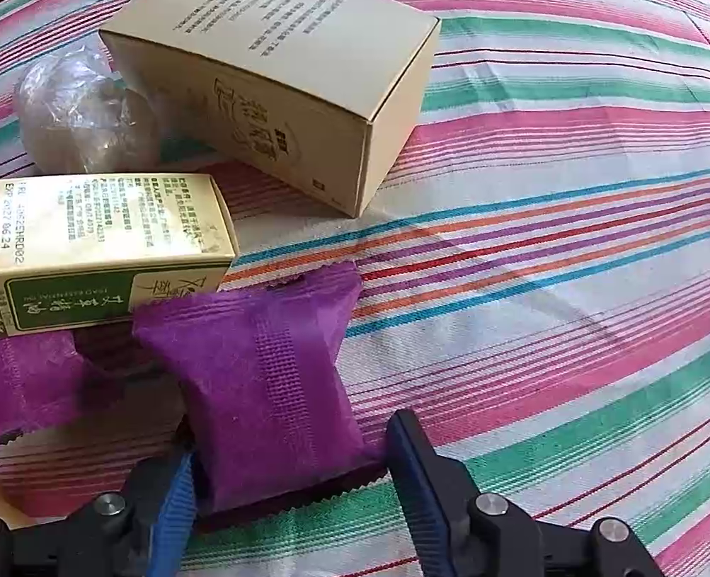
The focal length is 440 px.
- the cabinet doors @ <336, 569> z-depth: no cabinet doors in this image
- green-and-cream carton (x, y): <92, 249>
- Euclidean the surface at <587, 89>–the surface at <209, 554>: 0.240 m
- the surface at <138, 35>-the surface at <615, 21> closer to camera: the surface at <138, 35>
